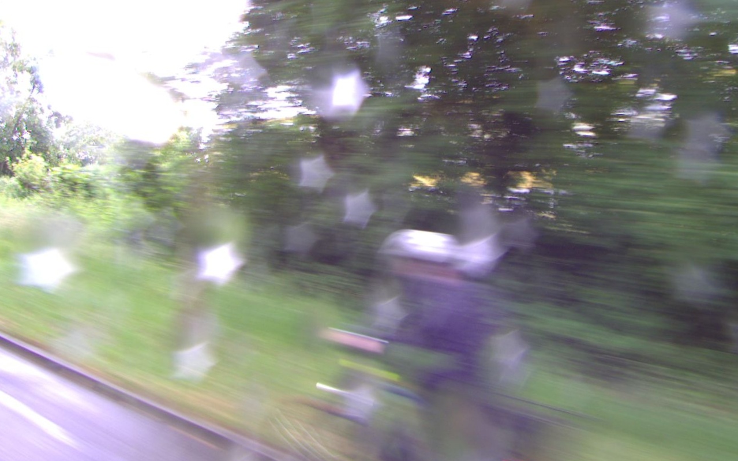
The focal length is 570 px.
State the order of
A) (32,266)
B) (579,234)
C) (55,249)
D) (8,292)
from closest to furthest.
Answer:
(8,292) < (579,234) < (32,266) < (55,249)

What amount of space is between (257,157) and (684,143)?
7057 millimetres

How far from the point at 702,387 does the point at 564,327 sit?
1.78 metres

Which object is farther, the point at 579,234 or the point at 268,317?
the point at 579,234

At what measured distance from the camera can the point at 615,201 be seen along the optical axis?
7616 mm

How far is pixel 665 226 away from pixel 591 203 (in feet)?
4.04

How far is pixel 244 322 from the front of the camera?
24.7ft

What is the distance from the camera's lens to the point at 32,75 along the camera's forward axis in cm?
4151

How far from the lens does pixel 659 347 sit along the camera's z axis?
6834 mm

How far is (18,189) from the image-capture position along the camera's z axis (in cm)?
3236

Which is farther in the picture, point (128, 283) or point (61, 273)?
point (61, 273)

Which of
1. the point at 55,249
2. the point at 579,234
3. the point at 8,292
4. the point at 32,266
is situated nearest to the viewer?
the point at 8,292

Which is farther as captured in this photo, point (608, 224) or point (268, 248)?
point (268, 248)

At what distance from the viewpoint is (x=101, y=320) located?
296 inches

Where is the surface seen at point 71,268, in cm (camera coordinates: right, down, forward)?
(-604, 75, 1192)

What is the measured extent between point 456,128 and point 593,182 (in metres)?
2.23

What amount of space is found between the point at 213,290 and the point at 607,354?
5.64 meters

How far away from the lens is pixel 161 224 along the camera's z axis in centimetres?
1503

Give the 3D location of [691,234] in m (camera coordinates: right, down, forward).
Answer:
(3.71, 0.04, 6.38)

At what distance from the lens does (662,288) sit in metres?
7.26

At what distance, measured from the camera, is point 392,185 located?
29.1 feet

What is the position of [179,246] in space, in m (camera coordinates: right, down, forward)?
(-4.94, 0.42, 15.15)

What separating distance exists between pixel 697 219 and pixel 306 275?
6.75 metres
